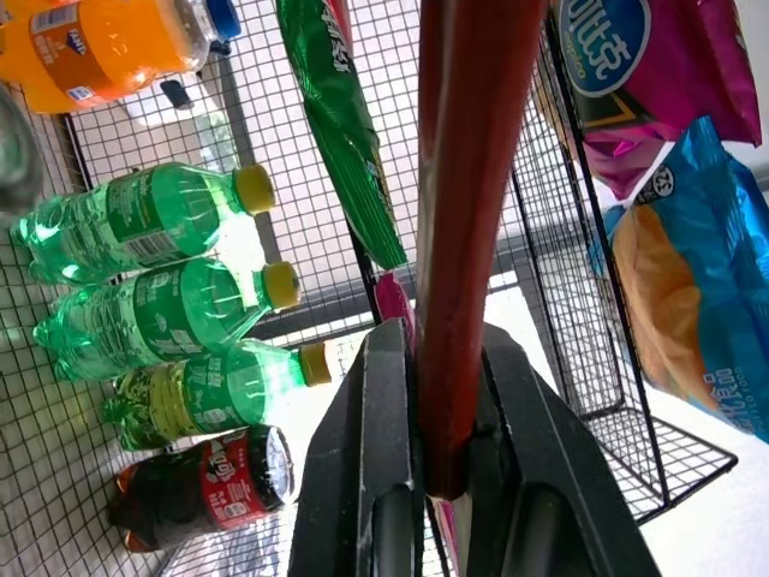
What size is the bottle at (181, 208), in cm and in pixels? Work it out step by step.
Real span ≈ 15.5 cm
Edge pixels: (32, 254), (270, 182)
Span in pixels = √((270 - 32)² + (254 - 182)²) = 249 px
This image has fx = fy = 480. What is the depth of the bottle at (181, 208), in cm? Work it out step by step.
Distance = focal length × real span / span in pixels = 480 × 15.5 / 249 = 29.9 cm
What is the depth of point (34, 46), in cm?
29.0
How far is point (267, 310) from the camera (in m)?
0.323
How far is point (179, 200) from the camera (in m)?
0.291
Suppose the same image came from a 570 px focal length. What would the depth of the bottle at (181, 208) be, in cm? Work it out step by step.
Distance = focal length × real span / span in pixels = 570 × 15.5 / 249 = 35.5 cm
